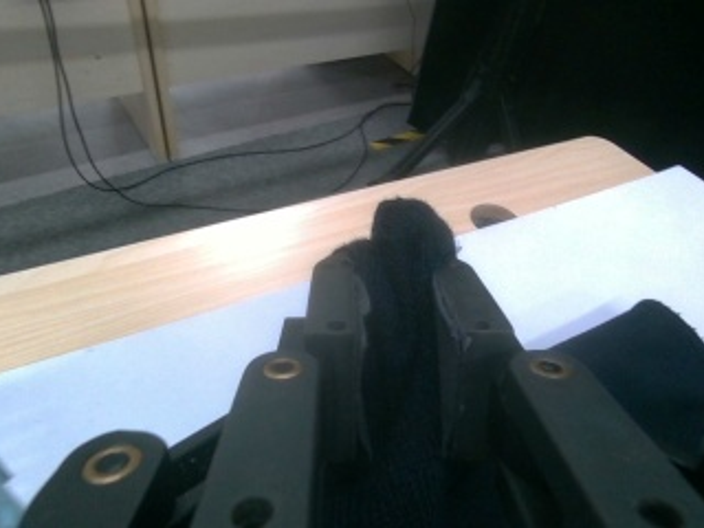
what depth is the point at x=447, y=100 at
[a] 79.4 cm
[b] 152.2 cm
b

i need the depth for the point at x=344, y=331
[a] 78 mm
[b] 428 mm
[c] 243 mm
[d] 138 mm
a

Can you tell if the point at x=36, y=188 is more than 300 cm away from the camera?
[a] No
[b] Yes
a

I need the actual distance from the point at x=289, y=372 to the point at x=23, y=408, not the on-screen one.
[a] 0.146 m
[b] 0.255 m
b

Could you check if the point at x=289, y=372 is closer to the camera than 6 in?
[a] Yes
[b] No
a

